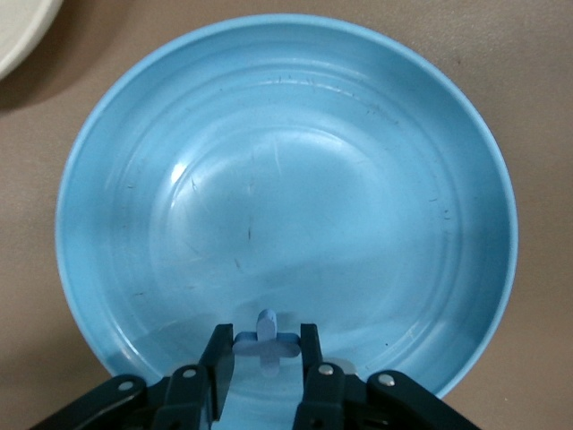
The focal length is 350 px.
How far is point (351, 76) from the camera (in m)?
0.145
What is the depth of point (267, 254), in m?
0.170
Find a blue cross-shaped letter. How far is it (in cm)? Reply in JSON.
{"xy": [266, 340], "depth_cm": 14.9}
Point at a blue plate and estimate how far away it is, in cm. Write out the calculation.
Position in the image: (286, 134)
Opposite edges: (59, 191), (516, 213)
Apparent size = √((516 - 59)² + (213 - 191)²) = 458 px
True size ≈ 19.0 cm
Distance from the camera = focal length · true size / apparent size = 350 · 19.0 / 458 = 14.5 cm
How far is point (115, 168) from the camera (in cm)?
15.4
